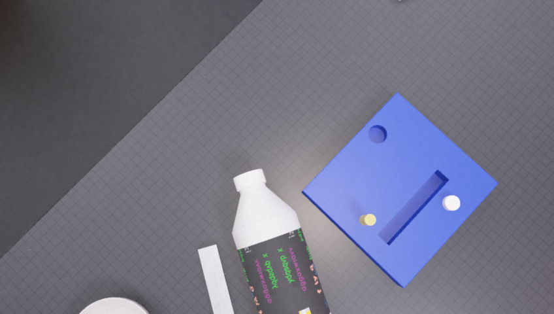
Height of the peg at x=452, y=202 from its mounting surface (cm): 0.8
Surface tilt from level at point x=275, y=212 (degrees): 41
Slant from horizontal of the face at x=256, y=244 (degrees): 21
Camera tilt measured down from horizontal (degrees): 81
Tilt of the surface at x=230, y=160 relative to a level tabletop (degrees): 0
